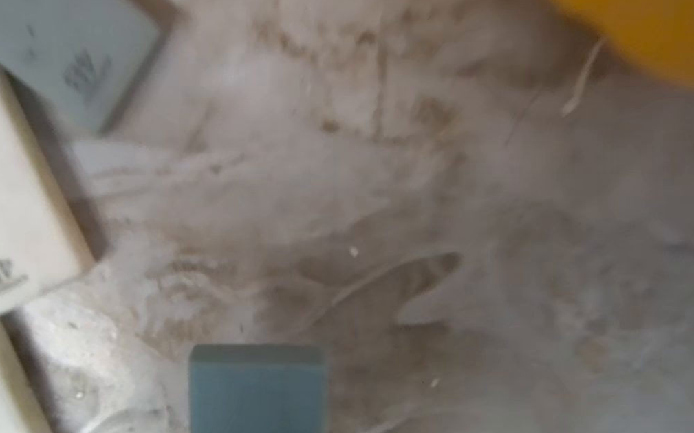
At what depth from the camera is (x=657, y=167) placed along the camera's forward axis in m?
0.13

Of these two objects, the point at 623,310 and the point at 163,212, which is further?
the point at 623,310

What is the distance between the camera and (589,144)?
0.409ft

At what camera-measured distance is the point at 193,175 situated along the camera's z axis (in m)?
0.10

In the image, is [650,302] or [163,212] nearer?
[163,212]

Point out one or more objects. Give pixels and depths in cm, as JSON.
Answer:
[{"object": "blue-grey eraser", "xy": [253, 415], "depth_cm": 7.7}]

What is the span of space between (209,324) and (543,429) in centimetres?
9.4

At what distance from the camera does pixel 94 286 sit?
0.10 meters

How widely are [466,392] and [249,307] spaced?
6.1 centimetres

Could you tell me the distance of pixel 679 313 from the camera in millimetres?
138

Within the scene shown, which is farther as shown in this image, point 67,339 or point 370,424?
point 370,424

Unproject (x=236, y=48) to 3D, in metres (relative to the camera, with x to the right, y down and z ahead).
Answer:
(-0.024, -0.034, 0.100)

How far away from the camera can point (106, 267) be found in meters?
0.10

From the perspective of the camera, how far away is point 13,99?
0.09 m

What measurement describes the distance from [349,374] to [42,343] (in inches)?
2.96

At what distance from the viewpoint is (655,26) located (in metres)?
0.12

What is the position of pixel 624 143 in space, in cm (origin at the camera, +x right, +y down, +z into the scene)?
(6.4, -1.5, 12.7)

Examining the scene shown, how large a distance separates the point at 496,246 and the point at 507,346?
25mm
